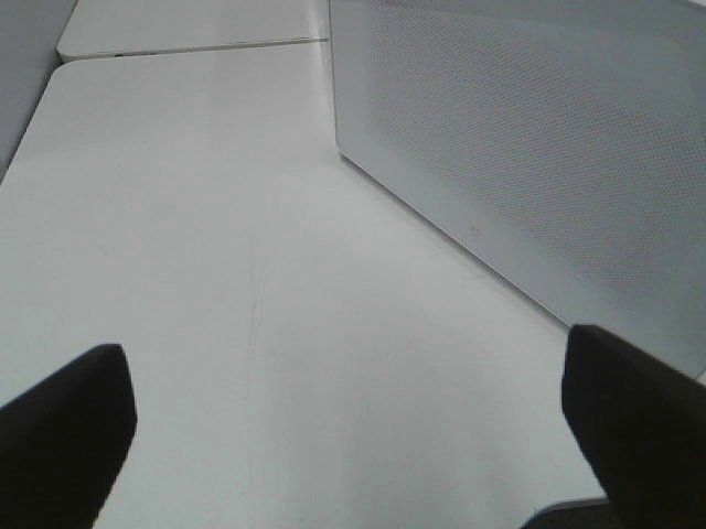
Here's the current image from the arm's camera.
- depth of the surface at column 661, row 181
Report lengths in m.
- 0.275 metres from the camera.
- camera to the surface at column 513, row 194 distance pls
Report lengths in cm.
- Roughly 36.6 centimetres from the viewpoint.
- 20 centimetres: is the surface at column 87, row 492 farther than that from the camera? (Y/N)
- N
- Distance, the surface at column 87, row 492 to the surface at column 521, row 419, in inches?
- The distance is about 12.6 inches.
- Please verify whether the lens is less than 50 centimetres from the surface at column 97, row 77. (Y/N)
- N
